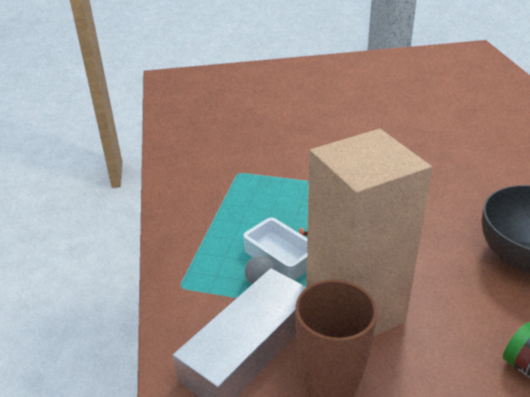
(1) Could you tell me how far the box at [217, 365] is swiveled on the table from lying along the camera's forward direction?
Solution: 40°
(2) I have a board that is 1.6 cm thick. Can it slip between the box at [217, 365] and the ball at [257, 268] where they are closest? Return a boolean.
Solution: False
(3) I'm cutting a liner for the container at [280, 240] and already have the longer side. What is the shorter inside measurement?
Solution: 5.2 cm
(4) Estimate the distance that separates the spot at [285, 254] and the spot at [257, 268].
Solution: 8.3 cm
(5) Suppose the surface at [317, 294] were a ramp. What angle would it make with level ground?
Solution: 89°
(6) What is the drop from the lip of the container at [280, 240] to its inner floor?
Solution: 2.4 cm
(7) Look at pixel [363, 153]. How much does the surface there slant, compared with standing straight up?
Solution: 90°
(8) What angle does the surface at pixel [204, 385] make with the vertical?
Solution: 0°
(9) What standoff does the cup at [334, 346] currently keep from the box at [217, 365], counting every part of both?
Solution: 4.0 cm
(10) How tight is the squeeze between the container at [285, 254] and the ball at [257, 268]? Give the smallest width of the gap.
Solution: 0.7 cm
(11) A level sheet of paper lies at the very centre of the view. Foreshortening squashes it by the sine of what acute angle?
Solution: 36°
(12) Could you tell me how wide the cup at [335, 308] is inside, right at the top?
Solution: 7.9 cm
